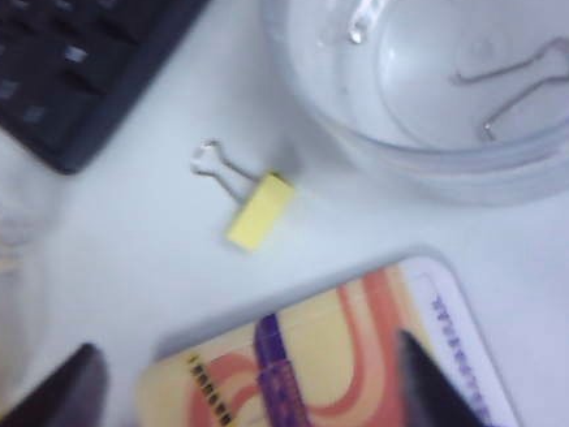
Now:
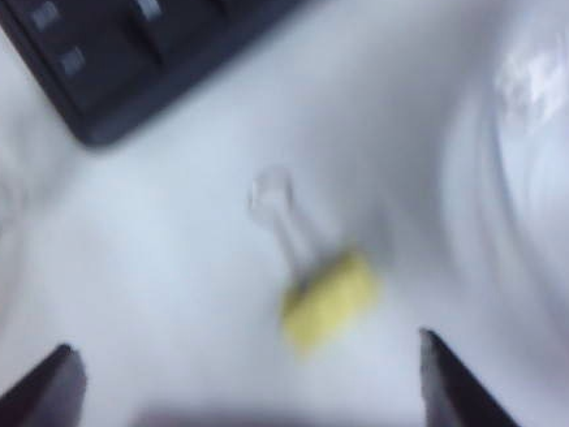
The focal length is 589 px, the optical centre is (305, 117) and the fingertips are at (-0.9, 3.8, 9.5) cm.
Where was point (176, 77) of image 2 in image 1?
[113, 100]
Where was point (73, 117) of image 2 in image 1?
[48, 155]
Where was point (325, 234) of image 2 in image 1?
[251, 171]
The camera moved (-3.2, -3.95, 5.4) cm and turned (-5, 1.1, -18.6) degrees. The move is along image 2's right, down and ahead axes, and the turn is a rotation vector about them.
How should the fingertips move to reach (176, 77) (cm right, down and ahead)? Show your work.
Same point in image 1: (113, 100)
Lens distortion: small
With the camera's turn undone = (113, 100) rotated by (5, -1.1, 18.6) degrees = (123, -15)
Parallax in y = -15 - 77 = -92 px
Pixels from centre = -15 - 117 = -132 px
Depth = (focal length · move down - pixels from centre · move ahead) / parallax = (589 · (-3.95) - (-132) · 5.4) / (-92) = (-2326.55 - (-712.8)) / (-92) = -1613.75 / (-92) = 17.5 cm
Right of the camera = (x - centre x) · depth / focal length = (176 - 305) · 17.5 / 589 = -3.8 cm
Down from the camera = (y - centre y) · depth / focal length = (77 - 117) · 17.5 / 589 = -1.2 cm
From the fingertips = (right, down, depth) - fingertips = (-3.8, -1.2, 17.5) - (-0.9, 3.8, 9.5) = (-2.9, -5.0, 8.0) cm
Between the fingers? no
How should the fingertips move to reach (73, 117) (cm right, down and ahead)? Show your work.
Same point in image 1: (48, 155)
Lens distortion: small
With the camera's turn undone = (48, 155) rotated by (5, -1.1, 18.6) degrees = (43, 18)
Parallax in y = 18 - 117 = -99 px
Pixels from centre = 18 - 117 = -99 px
Depth = (focal length · move down - pixels from centre · move ahead) / parallax = (589 · (-3.95) - (-99) · 5.4) / (-99) = (-2326.55 - (-534.6)) / (-99) = -1791.95 / (-99) = 18.1 cm
Right of the camera = (x - centre x) · depth / focal length = (73 - 305) · 18.1 / 589 = -7.1 cm
Down from the camera = (y - centre y) · depth / focal length = (117 - 117) · 18.1 / 589 = 0.0 cm
From the fingertips = (right, down, depth) - fingertips = (-7.1, 0.0, 18.1) - (-0.9, 3.8, 9.5) = (-6.2, -3.8, 8.6) cm
Between the fingers? no
